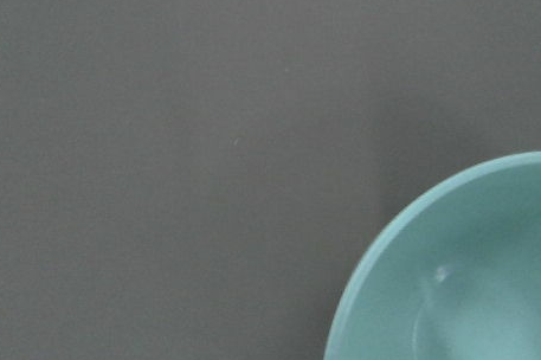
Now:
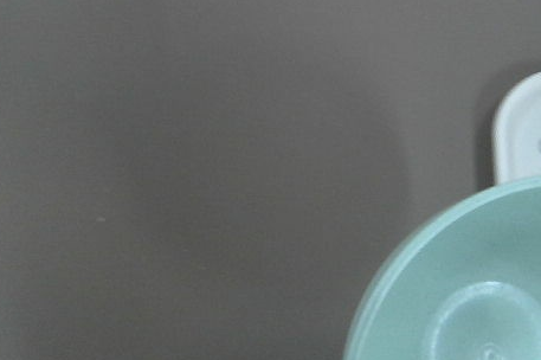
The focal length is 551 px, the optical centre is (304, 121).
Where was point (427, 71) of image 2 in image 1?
out of view
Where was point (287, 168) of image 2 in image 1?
out of view
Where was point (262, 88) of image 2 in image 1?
out of view
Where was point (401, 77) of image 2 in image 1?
out of view
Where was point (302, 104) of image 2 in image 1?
out of view
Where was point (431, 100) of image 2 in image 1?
out of view
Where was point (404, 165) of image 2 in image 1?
out of view
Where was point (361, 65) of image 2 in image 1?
out of view
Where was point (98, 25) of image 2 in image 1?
out of view
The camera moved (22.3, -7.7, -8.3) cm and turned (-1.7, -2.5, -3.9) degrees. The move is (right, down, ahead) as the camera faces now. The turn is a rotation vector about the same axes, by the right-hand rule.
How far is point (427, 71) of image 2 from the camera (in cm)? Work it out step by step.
Match in image 1: out of view, so can't triangulate
Estimated depth ~ 30.9 cm
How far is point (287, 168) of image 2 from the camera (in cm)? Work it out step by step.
Match in image 1: out of view, so can't triangulate
Estimated depth ~ 30.3 cm
